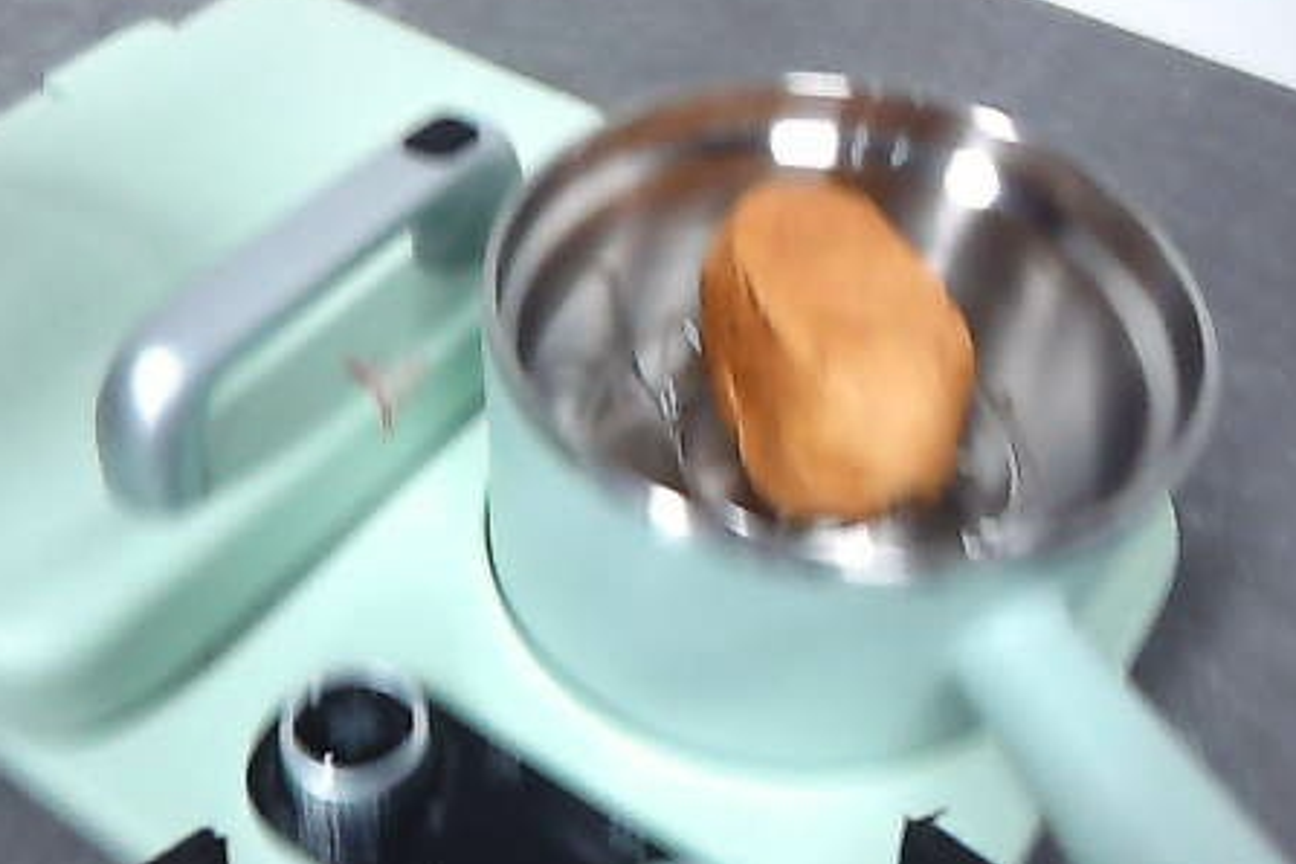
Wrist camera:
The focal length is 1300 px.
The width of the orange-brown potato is 6.0 centimetres.
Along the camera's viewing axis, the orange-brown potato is 28.4 centimetres out.
